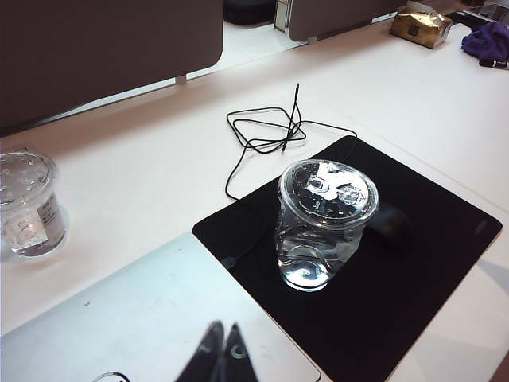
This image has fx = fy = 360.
Prompt: Moving forward 100 mm along where it's aimed, does the hand stay short of the cup at [328, 198]?
Response: yes

